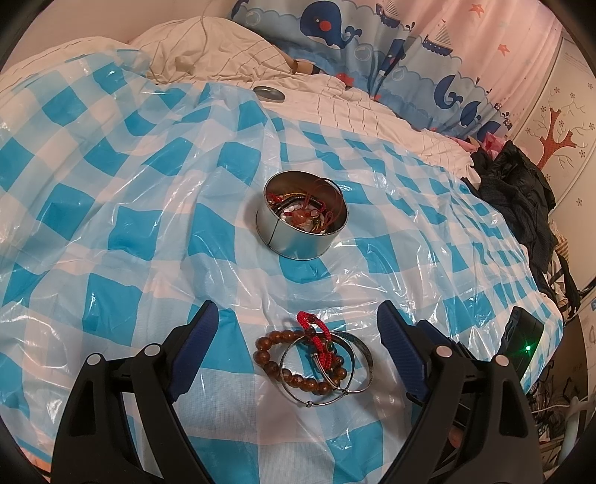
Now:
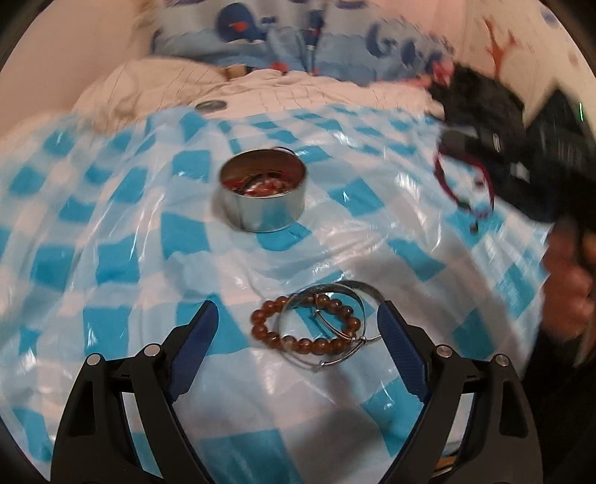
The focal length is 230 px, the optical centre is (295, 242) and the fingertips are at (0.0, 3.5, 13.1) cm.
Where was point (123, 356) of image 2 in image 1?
[125, 355]
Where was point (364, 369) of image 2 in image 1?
[338, 414]
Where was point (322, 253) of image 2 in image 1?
[333, 300]
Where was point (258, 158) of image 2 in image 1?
[306, 180]
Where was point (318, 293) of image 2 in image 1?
[319, 336]
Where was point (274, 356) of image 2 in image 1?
[270, 384]
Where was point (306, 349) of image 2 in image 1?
[297, 384]
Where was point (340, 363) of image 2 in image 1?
[322, 406]
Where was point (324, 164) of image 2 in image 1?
[361, 208]
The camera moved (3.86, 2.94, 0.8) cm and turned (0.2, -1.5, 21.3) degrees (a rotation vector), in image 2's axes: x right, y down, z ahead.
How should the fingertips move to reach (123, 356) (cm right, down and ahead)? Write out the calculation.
Same point in image 1: (125, 355)
Lens distortion: too large to triangulate
Depth by eye ≈ 11.5 cm
Right of the camera ≈ -12.3 cm
Down from the camera ≈ 8.2 cm
Offset = (right, down, depth) - fingertips = (-12.3, 8.2, 11.5) - (0.0, 3.5, 13.1) = (-12.3, 4.7, -1.6) cm
Would the fingertips close on that exact spot? no
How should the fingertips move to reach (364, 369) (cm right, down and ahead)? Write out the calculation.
Same point in image 1: (338, 414)
Lens distortion: too large to triangulate
Depth by eye ≈ 13.6 cm
Right of the camera ≈ 4.7 cm
Down from the camera ≈ 8.7 cm
Offset = (right, down, depth) - fingertips = (4.7, 8.7, 13.6) - (0.0, 3.5, 13.1) = (4.7, 5.2, 0.5) cm
Would the fingertips close on that exact spot? no
